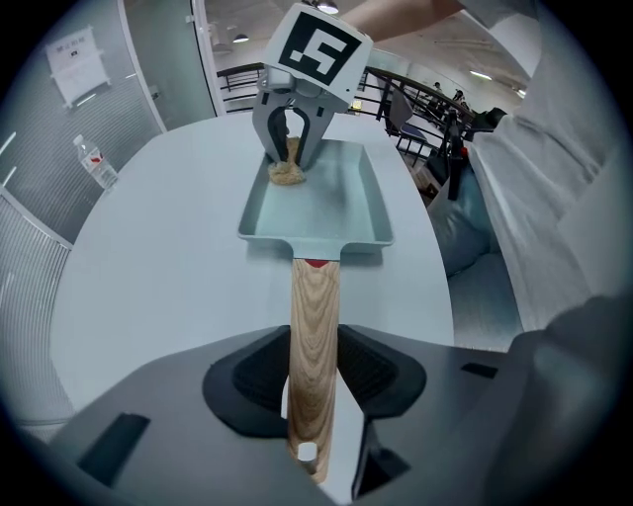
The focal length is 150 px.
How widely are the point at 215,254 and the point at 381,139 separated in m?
0.426

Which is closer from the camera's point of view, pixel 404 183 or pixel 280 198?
pixel 280 198

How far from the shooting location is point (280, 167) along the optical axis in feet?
0.636

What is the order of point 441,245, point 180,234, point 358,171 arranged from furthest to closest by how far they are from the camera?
point 441,245
point 358,171
point 180,234

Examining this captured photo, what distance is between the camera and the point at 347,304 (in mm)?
145

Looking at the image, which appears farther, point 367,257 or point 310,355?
point 367,257

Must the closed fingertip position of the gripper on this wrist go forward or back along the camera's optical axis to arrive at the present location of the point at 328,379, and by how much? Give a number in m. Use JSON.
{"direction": "back", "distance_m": 0.028}

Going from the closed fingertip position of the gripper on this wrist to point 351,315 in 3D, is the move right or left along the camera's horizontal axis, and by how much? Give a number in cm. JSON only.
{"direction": "right", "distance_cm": 3.1}

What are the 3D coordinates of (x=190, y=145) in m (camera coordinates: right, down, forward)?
(-0.312, -0.275, 0.264)

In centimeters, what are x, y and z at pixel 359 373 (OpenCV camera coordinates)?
(2.5, 6.5, 6.6)

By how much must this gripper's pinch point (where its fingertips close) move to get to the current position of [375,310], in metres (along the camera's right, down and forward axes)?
(0.057, 0.007, 0.033)

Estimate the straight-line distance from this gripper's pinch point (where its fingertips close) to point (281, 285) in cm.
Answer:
6.1

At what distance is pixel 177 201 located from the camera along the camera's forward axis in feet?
0.624

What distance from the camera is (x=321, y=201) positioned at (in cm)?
19.8

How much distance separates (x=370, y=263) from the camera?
0.165 m

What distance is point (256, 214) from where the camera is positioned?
0.174 m

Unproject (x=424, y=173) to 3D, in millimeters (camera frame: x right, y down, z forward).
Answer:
(1294, -928, 1362)

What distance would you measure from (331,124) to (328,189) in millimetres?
267

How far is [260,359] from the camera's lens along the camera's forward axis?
61 millimetres

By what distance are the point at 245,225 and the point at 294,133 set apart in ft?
0.891

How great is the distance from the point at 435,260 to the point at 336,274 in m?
0.162

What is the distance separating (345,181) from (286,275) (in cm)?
17.0

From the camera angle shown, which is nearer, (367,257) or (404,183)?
(367,257)

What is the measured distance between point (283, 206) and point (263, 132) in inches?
4.05

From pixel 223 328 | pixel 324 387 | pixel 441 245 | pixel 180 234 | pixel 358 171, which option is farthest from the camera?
pixel 441 245

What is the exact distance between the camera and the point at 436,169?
2.168 feet

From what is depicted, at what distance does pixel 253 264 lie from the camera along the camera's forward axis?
15.7 centimetres
